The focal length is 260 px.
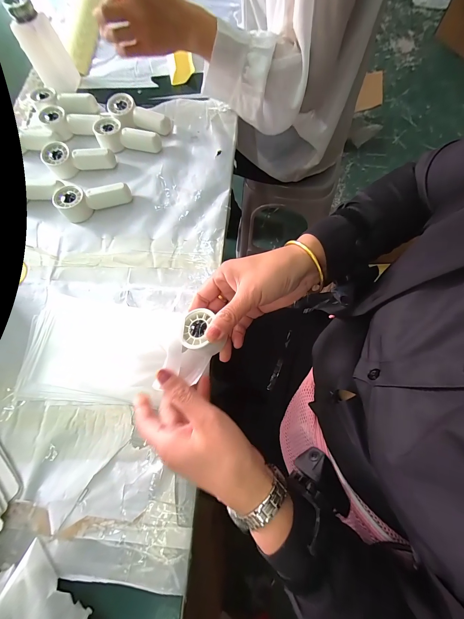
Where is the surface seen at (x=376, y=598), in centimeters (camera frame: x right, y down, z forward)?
(11.0, 22.1, 20.1)

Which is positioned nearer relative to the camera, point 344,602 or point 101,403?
point 344,602

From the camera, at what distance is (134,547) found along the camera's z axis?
286mm

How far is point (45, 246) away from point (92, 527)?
38.4 cm

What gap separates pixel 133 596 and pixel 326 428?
267mm

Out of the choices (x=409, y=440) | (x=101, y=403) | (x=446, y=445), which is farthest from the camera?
(x=101, y=403)

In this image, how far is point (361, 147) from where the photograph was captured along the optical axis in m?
1.324

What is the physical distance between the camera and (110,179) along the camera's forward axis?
18.00 inches

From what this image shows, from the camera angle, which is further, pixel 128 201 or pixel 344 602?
pixel 128 201

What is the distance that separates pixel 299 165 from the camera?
2.008 feet

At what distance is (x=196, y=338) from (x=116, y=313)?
5.89 inches

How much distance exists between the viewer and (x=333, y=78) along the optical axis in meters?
0.465

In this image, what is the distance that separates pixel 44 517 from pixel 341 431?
34.9 cm

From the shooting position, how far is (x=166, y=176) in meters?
0.446

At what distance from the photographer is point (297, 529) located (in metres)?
0.217

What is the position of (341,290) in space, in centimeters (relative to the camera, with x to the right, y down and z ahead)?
(13.9, -2.4, 33.3)

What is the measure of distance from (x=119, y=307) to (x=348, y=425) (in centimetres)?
32.1

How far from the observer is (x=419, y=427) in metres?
0.179

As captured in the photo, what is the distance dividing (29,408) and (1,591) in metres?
0.175

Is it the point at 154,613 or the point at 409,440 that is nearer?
the point at 409,440

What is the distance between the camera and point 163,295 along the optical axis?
14.79 inches

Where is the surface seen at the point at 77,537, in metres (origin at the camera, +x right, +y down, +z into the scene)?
(-0.170, 0.250, 0.289)

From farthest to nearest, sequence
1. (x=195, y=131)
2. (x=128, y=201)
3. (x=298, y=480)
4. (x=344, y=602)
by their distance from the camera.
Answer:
(x=195, y=131) → (x=128, y=201) → (x=298, y=480) → (x=344, y=602)
